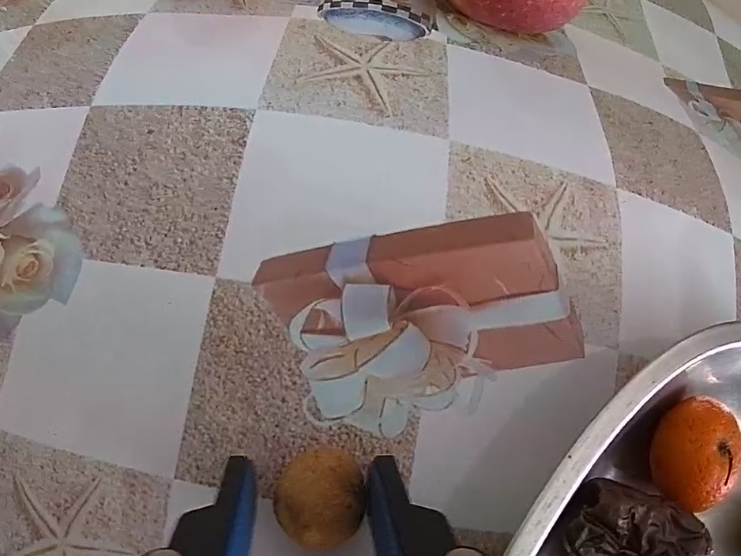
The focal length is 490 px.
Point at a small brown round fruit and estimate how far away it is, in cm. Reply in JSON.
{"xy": [318, 503], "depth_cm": 11.2}
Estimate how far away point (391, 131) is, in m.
0.15
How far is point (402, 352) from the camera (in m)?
0.13
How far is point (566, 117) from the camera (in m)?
0.15
